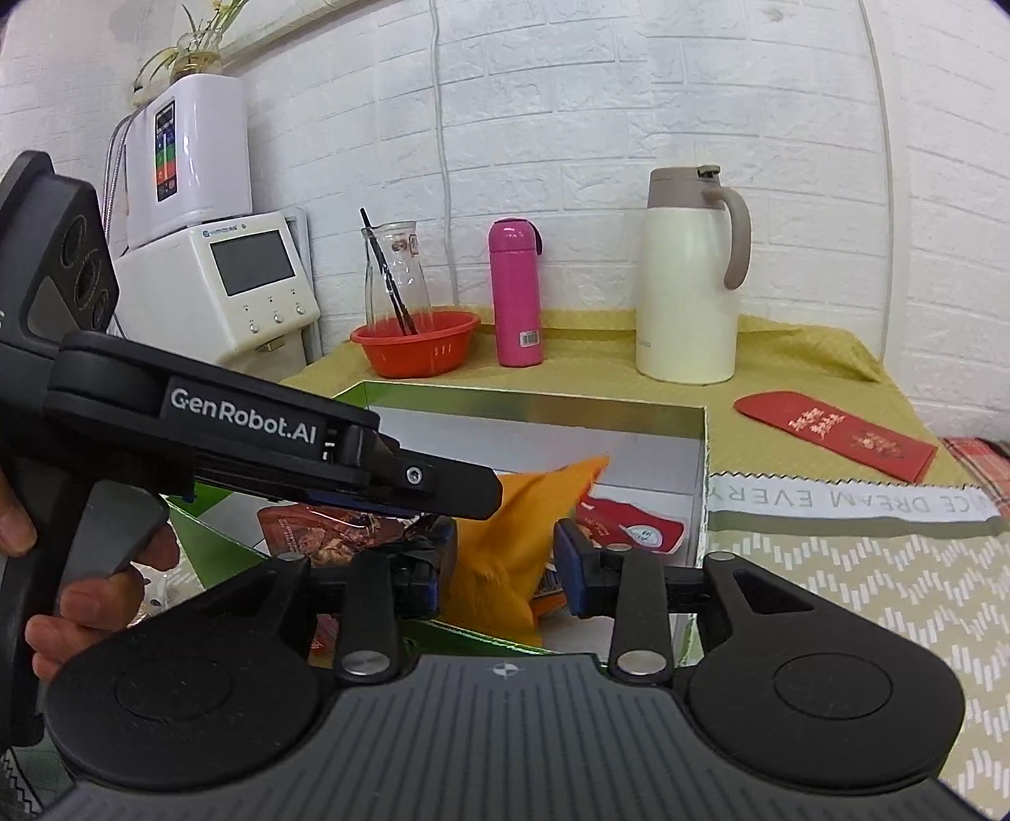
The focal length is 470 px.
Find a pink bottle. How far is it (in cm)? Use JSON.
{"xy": [513, 240], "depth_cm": 58.6}
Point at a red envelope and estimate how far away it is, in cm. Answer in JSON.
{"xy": [896, 454], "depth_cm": 32.0}
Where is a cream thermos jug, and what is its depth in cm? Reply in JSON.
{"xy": [695, 235], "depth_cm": 47.8}
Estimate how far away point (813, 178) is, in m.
0.482
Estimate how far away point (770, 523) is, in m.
0.274
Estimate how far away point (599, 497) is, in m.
0.324
